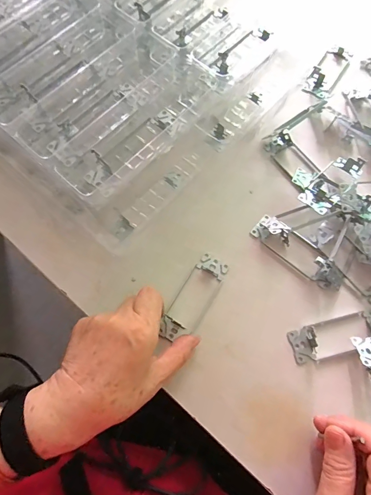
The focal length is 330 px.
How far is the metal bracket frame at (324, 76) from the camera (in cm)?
46.8
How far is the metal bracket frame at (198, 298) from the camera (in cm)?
36.5
